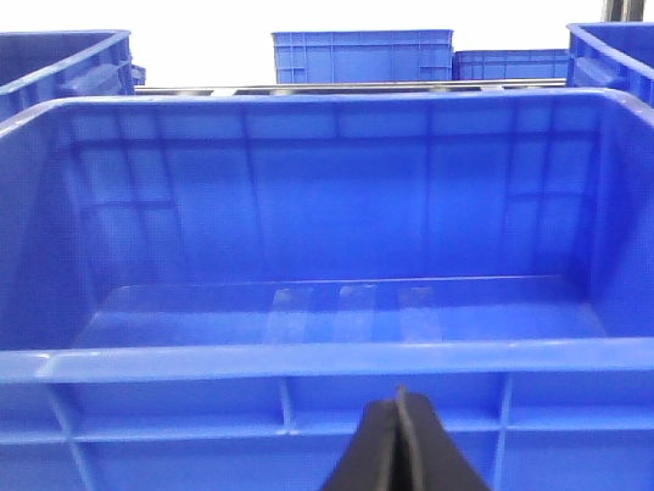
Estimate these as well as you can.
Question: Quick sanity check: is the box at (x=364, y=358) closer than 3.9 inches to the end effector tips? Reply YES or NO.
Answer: YES

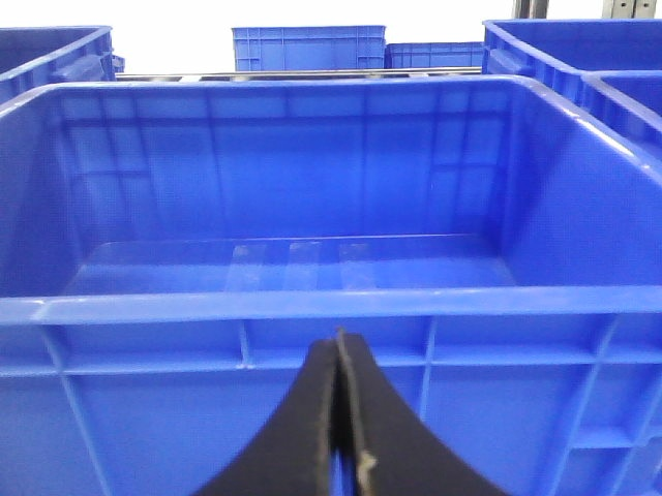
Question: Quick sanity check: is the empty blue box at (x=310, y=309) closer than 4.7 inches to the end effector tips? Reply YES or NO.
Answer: YES

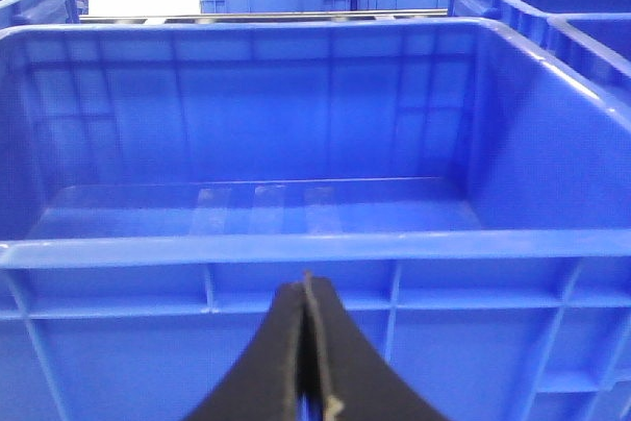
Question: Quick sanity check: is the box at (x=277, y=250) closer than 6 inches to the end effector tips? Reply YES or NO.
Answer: YES

